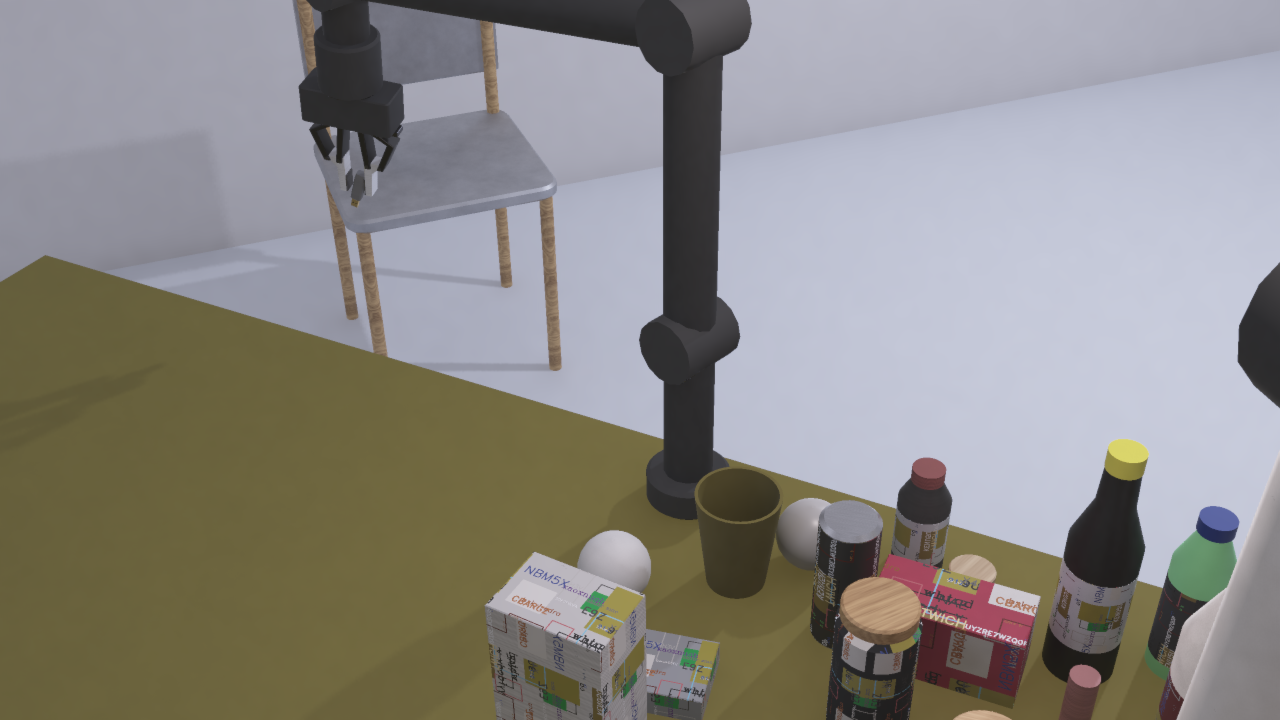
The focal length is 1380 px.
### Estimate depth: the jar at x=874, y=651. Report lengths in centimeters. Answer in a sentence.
The camera is 104 centimeters from the jar at x=874, y=651.

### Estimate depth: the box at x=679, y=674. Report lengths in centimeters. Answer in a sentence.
The camera is 115 centimeters from the box at x=679, y=674.

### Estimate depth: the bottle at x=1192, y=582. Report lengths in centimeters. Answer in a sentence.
The camera is 111 centimeters from the bottle at x=1192, y=582.

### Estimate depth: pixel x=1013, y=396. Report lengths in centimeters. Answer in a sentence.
The camera is 297 centimeters from pixel x=1013, y=396.

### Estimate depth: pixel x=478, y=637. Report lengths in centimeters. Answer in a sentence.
The camera is 122 centimeters from pixel x=478, y=637.

